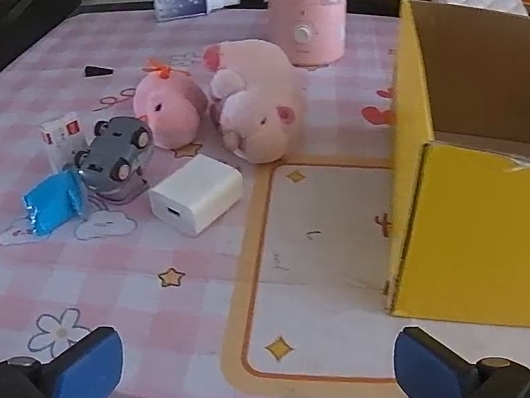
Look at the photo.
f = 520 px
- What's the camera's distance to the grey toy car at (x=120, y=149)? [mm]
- About 358mm
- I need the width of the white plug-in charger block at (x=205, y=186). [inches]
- About 2.3in
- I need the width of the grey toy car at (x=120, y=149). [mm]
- About 51mm
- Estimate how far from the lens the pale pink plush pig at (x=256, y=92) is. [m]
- About 0.382m
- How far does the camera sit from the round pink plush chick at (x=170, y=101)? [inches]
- About 16.1in
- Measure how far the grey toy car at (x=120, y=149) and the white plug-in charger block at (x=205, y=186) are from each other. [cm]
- About 6.8cm
